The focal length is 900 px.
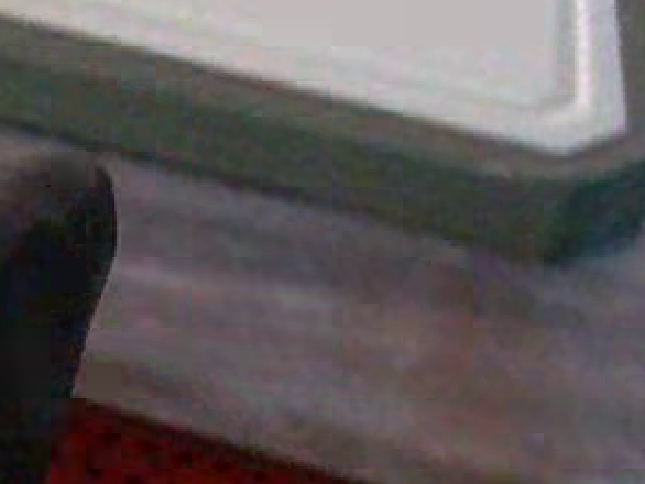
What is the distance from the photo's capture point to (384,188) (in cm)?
16.2

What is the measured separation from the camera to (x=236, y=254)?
155 millimetres

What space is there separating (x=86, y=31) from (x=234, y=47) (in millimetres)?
26

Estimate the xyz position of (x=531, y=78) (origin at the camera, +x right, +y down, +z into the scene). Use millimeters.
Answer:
(41, -32, 171)

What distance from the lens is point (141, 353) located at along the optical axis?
0.141 metres

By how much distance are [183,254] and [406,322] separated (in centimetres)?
3.9

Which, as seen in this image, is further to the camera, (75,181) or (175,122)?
(175,122)

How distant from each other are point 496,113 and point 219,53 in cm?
5.2

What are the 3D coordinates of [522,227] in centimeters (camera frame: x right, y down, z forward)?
(3.6, -0.3, 16.1)

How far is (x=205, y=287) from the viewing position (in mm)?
150

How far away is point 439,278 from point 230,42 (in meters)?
0.057

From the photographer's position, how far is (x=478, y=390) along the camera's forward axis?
145mm

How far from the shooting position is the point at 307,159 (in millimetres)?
160

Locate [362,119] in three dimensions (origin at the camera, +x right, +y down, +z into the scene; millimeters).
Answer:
(7, -21, 156)

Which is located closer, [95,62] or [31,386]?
[31,386]

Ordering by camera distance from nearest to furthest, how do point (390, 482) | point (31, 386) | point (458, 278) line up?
1. point (31, 386)
2. point (390, 482)
3. point (458, 278)

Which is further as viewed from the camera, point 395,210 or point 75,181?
point 395,210

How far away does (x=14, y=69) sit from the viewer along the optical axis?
6.17 inches

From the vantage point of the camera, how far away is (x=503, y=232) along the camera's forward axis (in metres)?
0.163

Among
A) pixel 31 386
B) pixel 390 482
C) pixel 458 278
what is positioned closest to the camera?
pixel 31 386

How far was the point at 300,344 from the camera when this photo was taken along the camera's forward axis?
0.146 meters
